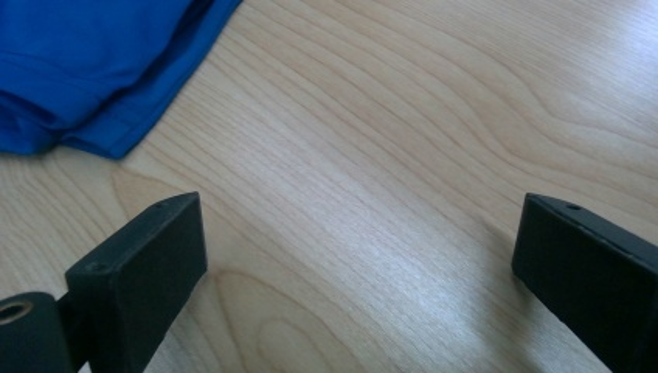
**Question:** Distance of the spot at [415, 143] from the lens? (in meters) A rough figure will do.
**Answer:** 0.12

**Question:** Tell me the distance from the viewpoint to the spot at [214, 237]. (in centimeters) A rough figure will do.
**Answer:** 11

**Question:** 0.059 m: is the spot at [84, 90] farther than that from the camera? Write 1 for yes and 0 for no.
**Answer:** 1

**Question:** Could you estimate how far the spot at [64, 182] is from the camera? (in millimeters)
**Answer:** 118

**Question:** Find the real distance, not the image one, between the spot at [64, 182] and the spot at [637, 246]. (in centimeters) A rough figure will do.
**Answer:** 16

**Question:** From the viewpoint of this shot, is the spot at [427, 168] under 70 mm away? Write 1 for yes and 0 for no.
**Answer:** 0

